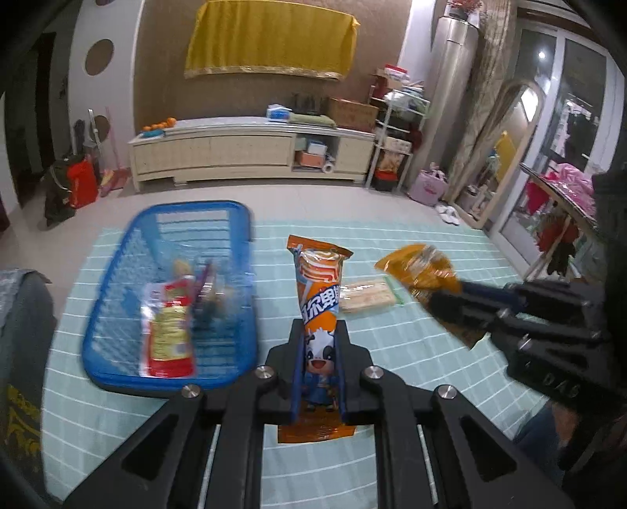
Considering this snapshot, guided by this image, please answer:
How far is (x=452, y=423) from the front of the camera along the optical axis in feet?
0.164

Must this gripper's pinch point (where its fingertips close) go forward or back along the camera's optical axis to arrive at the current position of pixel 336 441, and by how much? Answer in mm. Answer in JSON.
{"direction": "forward", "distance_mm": 97}

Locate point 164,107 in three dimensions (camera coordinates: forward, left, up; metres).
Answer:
(1.224, 1.121, 1.140)

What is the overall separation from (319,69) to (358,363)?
1.857 meters

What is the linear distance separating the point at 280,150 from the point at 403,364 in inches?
58.21

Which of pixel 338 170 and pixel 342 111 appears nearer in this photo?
pixel 342 111

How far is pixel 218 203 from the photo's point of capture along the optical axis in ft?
1.023

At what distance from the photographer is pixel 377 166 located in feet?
5.503

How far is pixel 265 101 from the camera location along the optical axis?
4.747 feet

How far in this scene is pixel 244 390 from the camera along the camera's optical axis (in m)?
0.068

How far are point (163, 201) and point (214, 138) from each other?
503 mm

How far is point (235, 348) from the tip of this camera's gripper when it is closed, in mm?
217

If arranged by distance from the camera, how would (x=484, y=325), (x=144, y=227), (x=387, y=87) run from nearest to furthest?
(x=484, y=325) → (x=144, y=227) → (x=387, y=87)

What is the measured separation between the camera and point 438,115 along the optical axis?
1415mm

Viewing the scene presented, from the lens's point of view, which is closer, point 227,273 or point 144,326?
point 144,326

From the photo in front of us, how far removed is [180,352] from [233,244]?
0.596 feet

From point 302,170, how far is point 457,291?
1614mm

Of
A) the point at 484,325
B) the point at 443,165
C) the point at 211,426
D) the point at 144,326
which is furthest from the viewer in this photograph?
the point at 443,165

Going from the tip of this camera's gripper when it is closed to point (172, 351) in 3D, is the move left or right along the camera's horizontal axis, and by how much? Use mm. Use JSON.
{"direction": "left", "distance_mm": 177}

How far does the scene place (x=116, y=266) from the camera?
0.670 feet

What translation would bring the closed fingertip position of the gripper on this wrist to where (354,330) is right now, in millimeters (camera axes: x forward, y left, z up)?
(222, -57, -68)

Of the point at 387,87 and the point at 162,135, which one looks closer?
the point at 162,135

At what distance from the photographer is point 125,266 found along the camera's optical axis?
227 mm

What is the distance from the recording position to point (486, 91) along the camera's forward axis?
1151 mm

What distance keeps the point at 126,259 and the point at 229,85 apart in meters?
1.679

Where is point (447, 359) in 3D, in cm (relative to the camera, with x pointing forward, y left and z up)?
(33.2, -21.5, -16.1)

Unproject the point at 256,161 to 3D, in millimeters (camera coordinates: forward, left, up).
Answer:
(1445, 400, 666)
